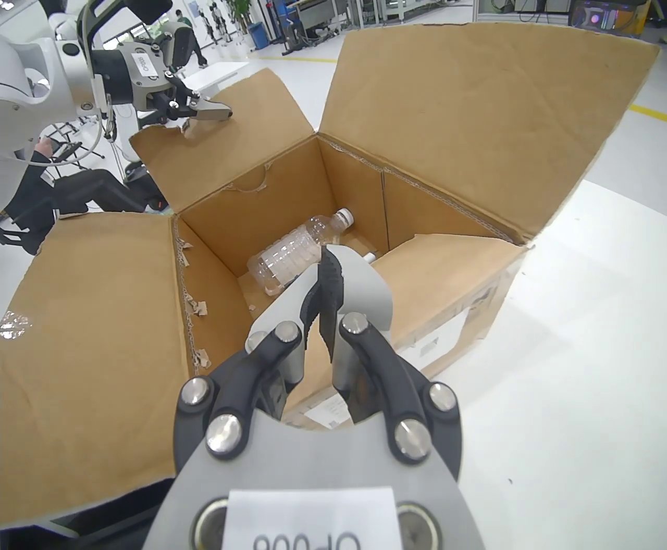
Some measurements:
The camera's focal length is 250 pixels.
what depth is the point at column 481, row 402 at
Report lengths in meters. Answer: ~0.242 meters
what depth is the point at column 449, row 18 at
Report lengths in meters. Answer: ~3.073 meters
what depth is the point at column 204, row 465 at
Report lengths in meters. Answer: ~0.052 meters
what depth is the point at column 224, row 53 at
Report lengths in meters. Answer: ~4.838 meters
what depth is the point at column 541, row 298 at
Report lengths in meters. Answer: ~0.279 meters
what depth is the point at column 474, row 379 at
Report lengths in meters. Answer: ~0.256 meters
